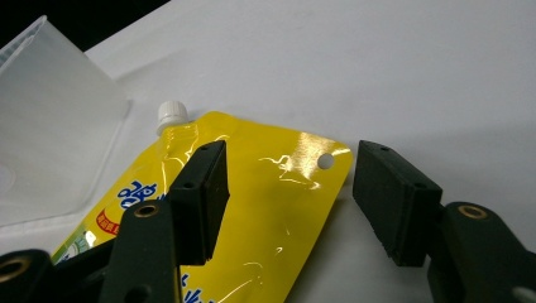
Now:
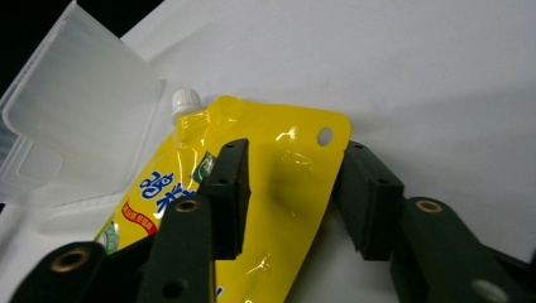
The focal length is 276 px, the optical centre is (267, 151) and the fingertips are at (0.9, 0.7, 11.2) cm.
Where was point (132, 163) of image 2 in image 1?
[91, 182]
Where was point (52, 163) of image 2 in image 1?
[4, 179]
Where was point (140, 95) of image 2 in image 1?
[106, 113]
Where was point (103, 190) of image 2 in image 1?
[55, 210]
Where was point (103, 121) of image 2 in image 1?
[63, 137]
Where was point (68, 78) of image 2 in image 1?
[30, 92]
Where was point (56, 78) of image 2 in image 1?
[16, 91]
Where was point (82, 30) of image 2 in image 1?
[50, 46]
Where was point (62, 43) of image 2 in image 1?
[27, 57]
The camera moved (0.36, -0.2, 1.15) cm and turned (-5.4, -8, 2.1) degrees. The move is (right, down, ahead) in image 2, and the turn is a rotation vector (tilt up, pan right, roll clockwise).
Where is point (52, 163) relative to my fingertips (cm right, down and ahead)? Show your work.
Same point in image 1: (4, 179)
Lens distortion: small, but the parallax is too slight for a reliable depth
Estimated depth ≈ 23.6 cm
Right of the camera ≈ -18.6 cm
Down from the camera ≈ 1.1 cm
Offset = (right, down, depth) - fingertips = (-18.6, 1.1, 23.6) - (0.9, 0.7, 11.2) = (-19.5, 0.4, 12.4) cm
If I closed now, would that point be between the fingertips? no
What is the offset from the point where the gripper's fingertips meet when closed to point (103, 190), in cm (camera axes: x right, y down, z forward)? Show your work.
Same point in image 1: (55, 210)
Lens distortion: small
Corrected for the turn = (55, 210) rotated by (5.4, 8, -2.1) degrees = (115, 186)
Disparity in x = 115 - 103 = 12 px
Pixels from centre = 115 - 267 = -152 px
Depth = (focal length * move right - pixels from centre * move ahead) / disparity = (276 * 0.36 - (-152) * 1.15) / 12 = (99.36 - (-174.8)) / 12 = 274.16 / 12 = 22.8 cm
Right of the camera ≈ -13.7 cm
Down from the camera ≈ 3.2 cm
Offset = (right, down, depth) - fingertips = (-13.7, 3.2, 22.8) - (0.9, 0.7, 11.2) = (-14.6, 2.5, 11.6) cm
If I closed now, would that point be between the fingertips? no
